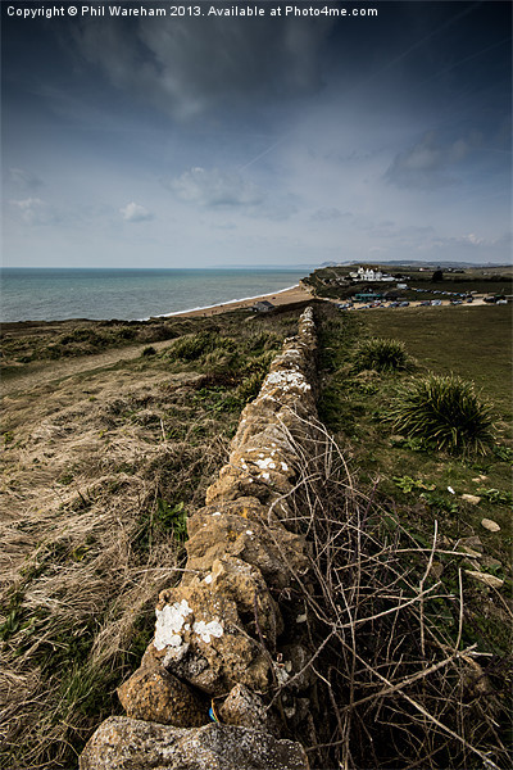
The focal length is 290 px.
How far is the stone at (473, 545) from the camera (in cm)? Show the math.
Endpoints: (460, 542), (483, 549)
Actual size ≈ 21.9 cm
Apparent size = √((483 - 460)² + (549 - 542)²) = 24 px
Depth = focal length · actual size / apparent size = 290 · 21.9 / 24 = 264.6 cm
